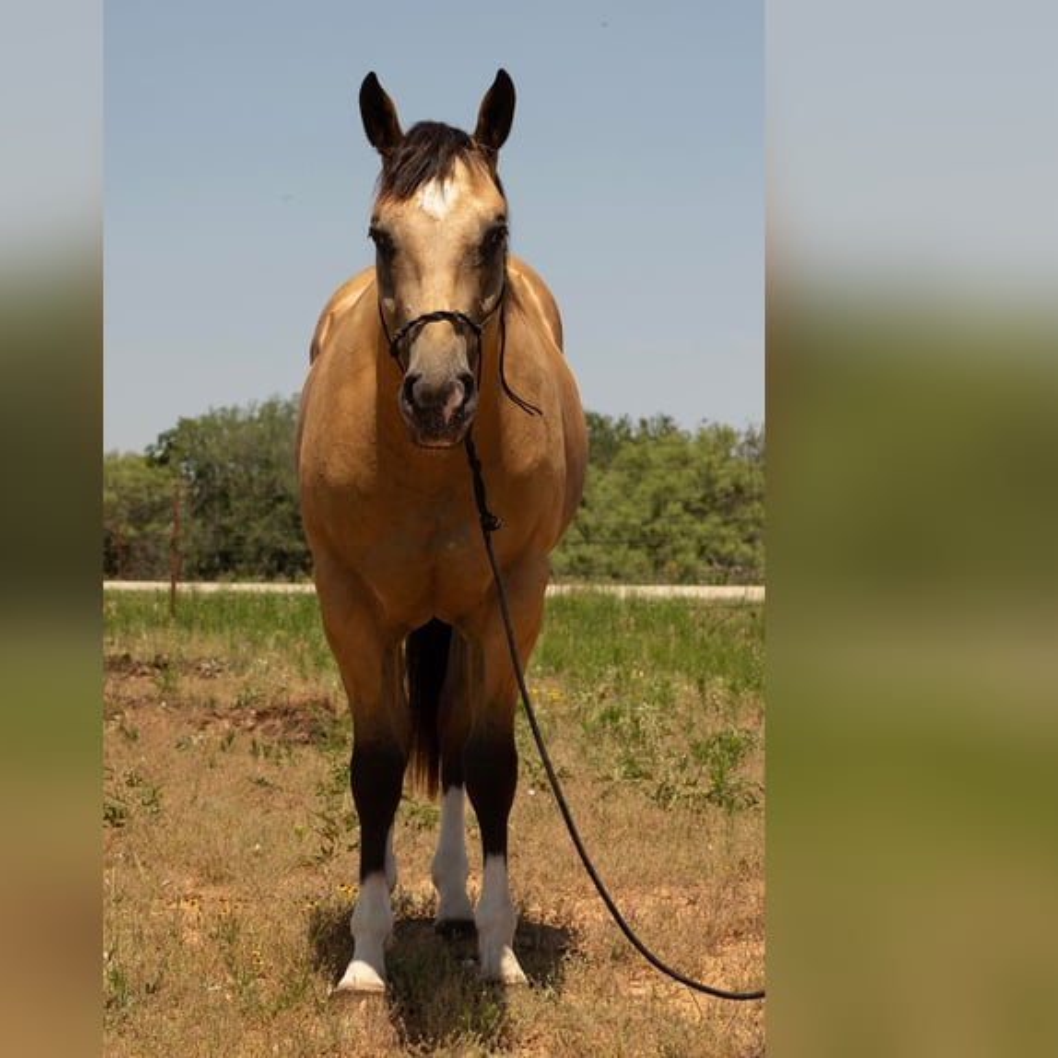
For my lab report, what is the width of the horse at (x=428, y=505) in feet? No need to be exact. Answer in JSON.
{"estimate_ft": 2}
